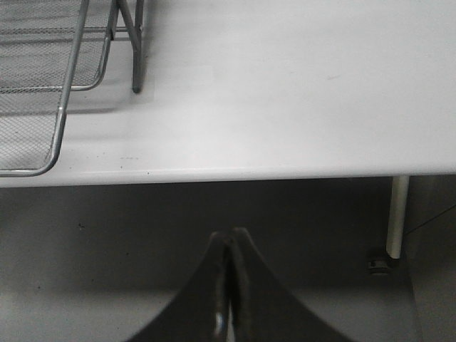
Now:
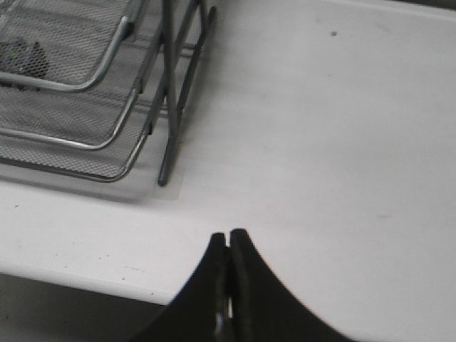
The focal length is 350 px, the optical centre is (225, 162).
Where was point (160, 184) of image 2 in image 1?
[135, 92]
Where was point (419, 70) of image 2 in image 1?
out of view
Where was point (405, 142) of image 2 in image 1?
[340, 17]
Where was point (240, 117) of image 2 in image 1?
[194, 27]
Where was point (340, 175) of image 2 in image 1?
[289, 54]
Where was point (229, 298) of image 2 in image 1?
on the gripper
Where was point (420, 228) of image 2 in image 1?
[362, 79]
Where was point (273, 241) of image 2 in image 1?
[240, 115]
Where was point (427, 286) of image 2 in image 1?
[373, 120]
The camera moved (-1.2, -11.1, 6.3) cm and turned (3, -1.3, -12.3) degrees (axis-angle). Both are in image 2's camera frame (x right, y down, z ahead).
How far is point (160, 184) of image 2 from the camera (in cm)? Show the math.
Match in image 1: (135, 92)
Lens distortion: small
Corrected for the turn = (135, 92) rotated by (-3, 1.3, 12.3) degrees = (159, 95)
Parallax in y = 95 − 184 = -89 px
Pixels from centre = 95 − 162 = -67 px
Depth = (focal length × move down − pixels from centre × move ahead) / parallax = (350 × (-11.1) − (-67) × 6.3) / (-89) = (-3885 − (-422.1)) / (-89) = -3462.9 / (-89) = 38.9 cm
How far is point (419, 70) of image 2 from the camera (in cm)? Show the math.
Match in image 1: out of view, so can't triangulate
Estimated depth ≈ 48.4 cm
